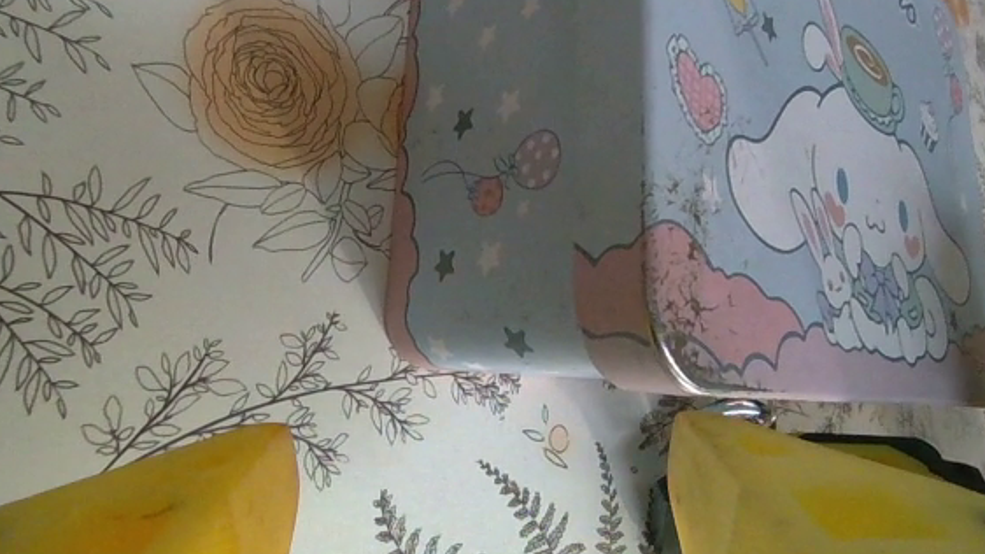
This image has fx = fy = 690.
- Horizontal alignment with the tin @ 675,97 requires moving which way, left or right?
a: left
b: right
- b
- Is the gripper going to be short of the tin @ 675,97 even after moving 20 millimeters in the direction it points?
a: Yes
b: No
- a
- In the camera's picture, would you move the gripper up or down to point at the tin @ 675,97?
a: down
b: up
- b
